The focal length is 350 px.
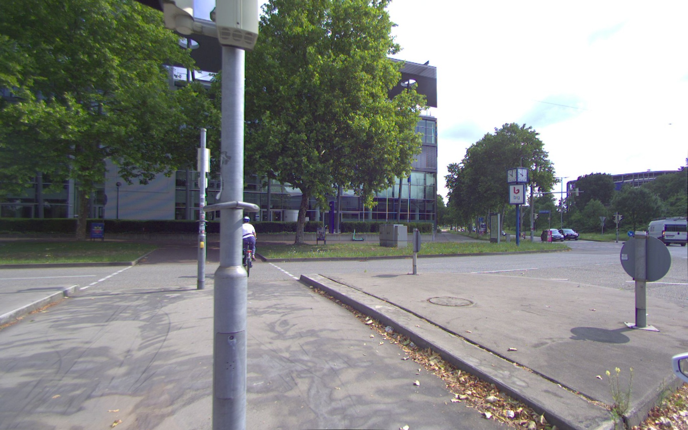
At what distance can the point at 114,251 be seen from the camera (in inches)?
673

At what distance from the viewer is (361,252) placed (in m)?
18.1

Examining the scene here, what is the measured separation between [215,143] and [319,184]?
697 cm

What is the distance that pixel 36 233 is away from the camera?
24.3m

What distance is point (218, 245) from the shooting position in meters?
22.1

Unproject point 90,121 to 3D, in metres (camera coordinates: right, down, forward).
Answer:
(-11.21, -4.05, 15.43)

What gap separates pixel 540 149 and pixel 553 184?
485 centimetres

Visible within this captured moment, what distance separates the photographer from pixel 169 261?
14352 millimetres

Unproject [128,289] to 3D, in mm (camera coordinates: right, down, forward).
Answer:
(-4687, 1492, 7596)

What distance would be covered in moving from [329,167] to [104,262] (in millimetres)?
10549

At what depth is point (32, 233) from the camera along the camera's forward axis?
24240mm

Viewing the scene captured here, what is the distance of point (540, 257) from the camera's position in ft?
56.2

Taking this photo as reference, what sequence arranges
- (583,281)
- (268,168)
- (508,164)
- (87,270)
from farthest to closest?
1. (508,164)
2. (268,168)
3. (87,270)
4. (583,281)

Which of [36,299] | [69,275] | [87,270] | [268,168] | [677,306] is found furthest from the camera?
[268,168]

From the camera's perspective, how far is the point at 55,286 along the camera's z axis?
356 inches

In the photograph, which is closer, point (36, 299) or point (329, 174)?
point (36, 299)

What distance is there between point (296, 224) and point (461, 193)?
43.0 metres

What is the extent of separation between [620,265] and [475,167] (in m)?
40.4

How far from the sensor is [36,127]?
1431 centimetres

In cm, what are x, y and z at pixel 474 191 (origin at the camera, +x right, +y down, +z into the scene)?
(1859, -369, 5107)

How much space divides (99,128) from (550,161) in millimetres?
51200

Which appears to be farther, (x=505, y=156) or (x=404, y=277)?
(x=505, y=156)

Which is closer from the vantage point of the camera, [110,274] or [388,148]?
[110,274]
